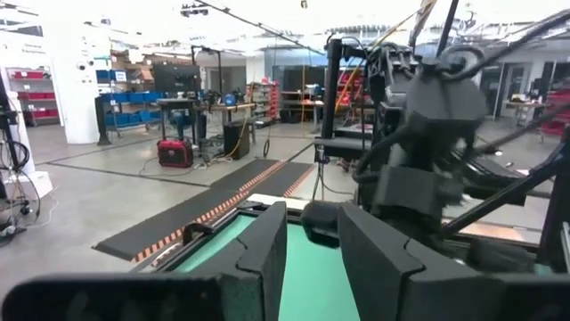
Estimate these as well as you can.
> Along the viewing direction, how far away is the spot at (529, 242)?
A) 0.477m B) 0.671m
B
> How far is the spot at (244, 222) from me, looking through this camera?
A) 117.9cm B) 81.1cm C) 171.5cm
B
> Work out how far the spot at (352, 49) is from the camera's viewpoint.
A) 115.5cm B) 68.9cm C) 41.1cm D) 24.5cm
A
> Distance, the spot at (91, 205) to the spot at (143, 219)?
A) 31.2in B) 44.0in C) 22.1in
A
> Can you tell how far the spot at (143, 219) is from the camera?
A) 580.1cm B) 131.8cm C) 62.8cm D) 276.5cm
D
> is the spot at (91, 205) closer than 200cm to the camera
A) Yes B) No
B
